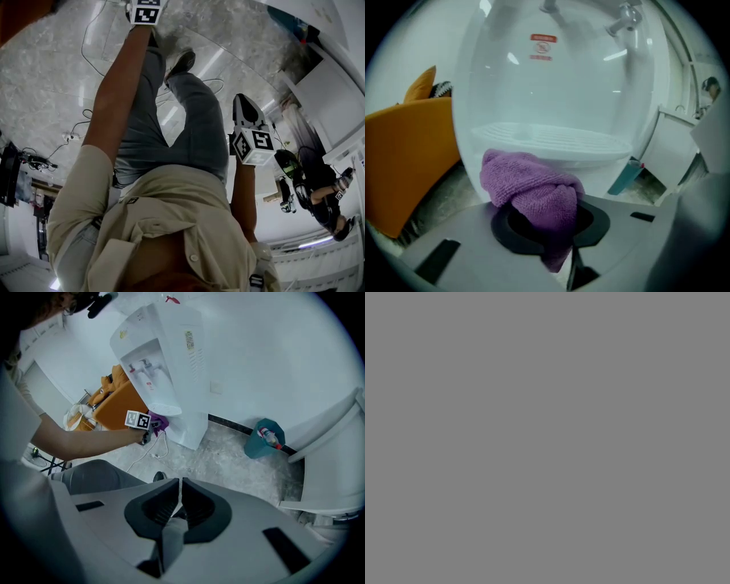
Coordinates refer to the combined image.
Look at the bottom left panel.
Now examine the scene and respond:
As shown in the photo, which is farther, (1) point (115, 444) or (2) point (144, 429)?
(2) point (144, 429)

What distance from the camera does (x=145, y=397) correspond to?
436 millimetres

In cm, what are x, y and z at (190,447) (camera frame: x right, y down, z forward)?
(6.6, 10.7, 74.5)

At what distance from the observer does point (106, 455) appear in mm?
966

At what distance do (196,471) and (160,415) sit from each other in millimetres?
531

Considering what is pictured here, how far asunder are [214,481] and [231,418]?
21.95 inches

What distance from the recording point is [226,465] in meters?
0.653

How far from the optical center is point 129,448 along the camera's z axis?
0.931 meters

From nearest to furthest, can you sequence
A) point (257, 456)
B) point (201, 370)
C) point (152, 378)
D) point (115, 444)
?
point (115, 444) < point (152, 378) < point (201, 370) < point (257, 456)

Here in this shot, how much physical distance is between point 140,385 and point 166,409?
0.593ft

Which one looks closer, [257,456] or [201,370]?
[201,370]

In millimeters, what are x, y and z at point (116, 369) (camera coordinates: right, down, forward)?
(-716, -703, 651)

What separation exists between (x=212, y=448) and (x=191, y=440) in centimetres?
24.8

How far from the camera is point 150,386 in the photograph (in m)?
0.369

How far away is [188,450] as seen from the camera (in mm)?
779

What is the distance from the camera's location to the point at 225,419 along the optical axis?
0.767 m

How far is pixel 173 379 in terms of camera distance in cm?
26.1
